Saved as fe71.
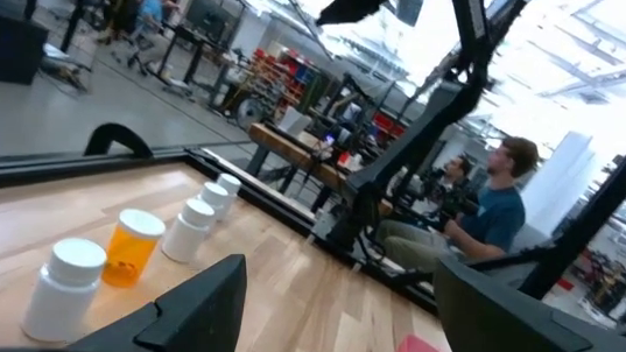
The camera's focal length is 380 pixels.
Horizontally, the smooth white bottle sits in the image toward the left.
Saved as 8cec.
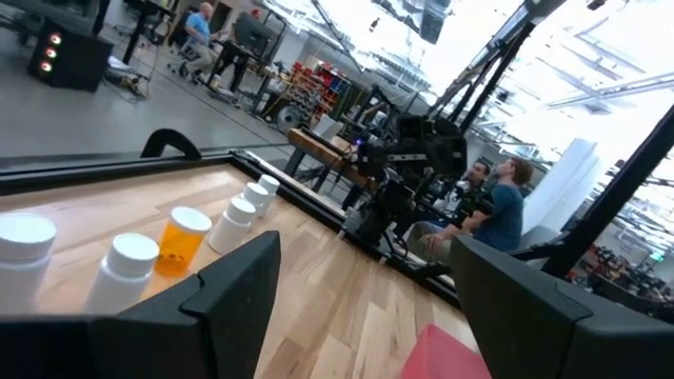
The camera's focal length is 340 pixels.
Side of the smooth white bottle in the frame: left.
